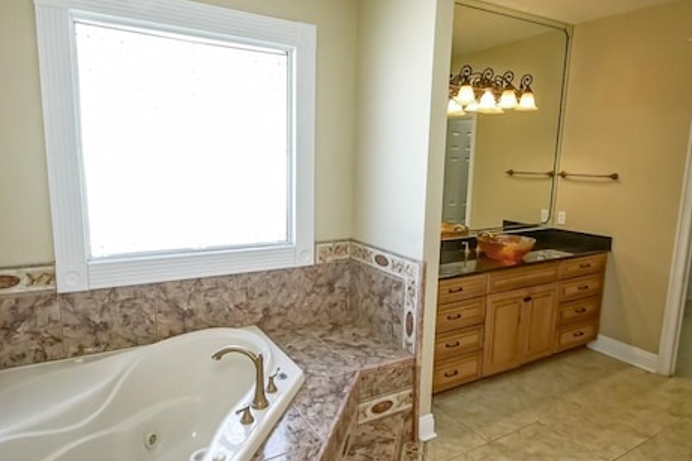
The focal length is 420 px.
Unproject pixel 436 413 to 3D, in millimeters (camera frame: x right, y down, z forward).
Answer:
(547, 1113, 2588)

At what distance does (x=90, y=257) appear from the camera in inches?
81.9

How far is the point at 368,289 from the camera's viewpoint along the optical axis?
2632mm

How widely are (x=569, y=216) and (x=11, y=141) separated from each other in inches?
150

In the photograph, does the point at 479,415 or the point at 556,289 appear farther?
the point at 556,289

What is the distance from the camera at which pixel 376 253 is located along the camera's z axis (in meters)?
2.53

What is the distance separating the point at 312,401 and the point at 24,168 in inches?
65.5

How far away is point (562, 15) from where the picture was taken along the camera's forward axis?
3.24 metres

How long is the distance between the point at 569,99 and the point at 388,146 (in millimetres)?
2063

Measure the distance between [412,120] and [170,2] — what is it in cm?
133

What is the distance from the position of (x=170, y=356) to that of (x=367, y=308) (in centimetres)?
115

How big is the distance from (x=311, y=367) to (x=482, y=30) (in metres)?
2.62

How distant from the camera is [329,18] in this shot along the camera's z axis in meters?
2.48

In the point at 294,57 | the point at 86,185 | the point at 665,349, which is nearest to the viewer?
the point at 86,185

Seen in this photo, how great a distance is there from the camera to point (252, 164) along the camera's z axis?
8.08 feet

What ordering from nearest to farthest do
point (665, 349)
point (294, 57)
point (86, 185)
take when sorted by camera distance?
point (86, 185) → point (294, 57) → point (665, 349)

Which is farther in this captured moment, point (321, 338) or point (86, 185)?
point (321, 338)

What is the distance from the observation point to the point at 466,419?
2.53 m

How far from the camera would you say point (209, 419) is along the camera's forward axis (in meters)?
2.11

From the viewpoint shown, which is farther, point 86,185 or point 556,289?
point 556,289

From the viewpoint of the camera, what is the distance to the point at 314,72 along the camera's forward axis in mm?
2462

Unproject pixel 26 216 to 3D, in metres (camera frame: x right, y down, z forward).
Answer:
(-1.46, -0.06, 1.93)

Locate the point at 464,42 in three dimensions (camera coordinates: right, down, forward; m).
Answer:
(0.86, -1.36, 3.06)
